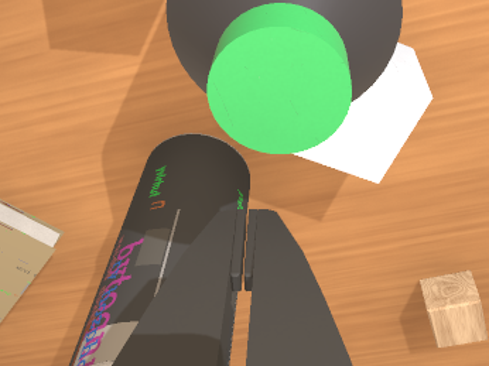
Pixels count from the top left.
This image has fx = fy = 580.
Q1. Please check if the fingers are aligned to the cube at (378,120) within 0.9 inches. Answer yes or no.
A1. No.

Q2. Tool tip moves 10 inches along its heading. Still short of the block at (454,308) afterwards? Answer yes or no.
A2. No.

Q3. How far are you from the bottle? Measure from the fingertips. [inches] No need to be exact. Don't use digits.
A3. Two inches.

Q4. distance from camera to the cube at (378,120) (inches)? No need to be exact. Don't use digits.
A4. Nine inches.

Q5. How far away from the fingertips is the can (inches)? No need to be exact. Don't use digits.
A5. Four inches.

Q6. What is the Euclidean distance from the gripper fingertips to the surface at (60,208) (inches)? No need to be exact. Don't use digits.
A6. Nine inches.

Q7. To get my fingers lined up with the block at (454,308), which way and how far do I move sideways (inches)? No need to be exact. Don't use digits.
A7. Four inches to the right.

